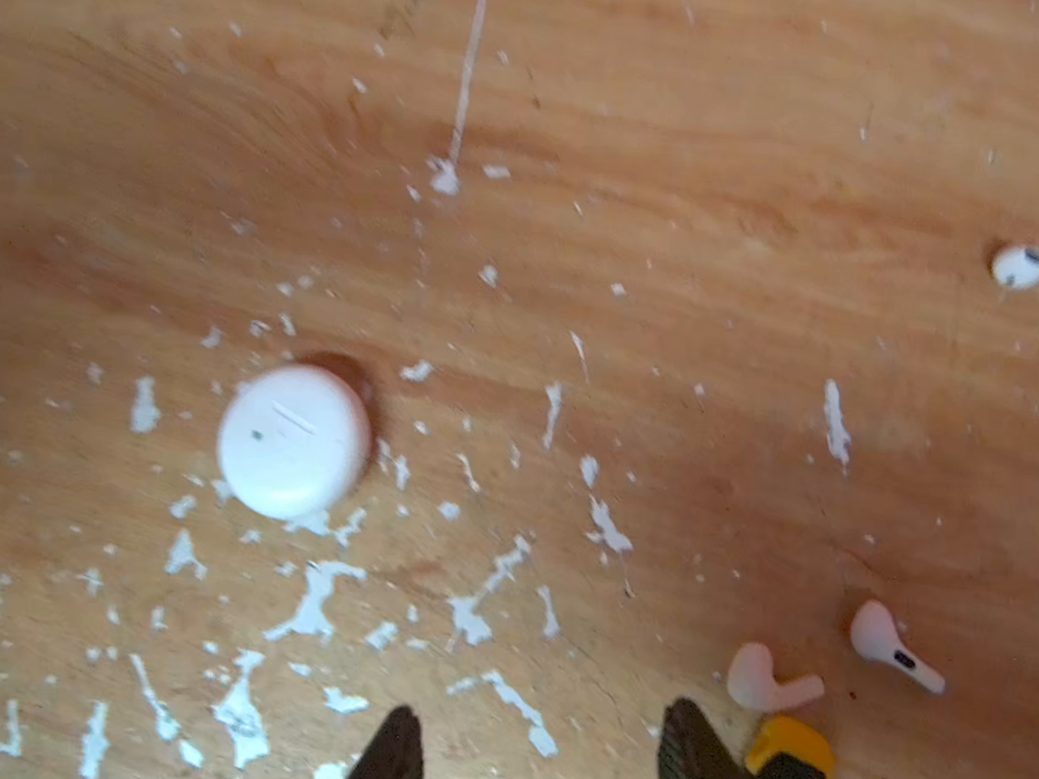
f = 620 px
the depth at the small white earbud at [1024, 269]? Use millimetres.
about 230mm
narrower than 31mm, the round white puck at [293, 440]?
nope
